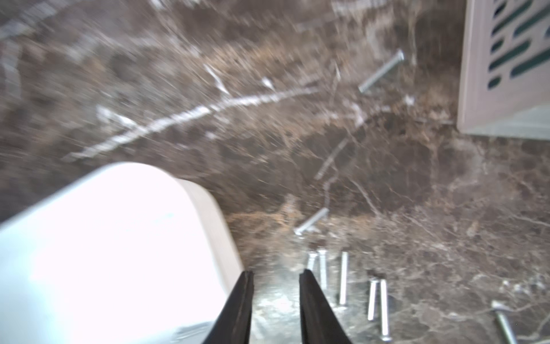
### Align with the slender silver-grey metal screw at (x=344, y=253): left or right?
Right

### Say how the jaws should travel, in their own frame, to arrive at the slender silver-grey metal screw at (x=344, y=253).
Right 6.0 cm / down 4.2 cm / forward 5.6 cm

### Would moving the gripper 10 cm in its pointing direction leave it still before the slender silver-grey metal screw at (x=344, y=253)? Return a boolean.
False

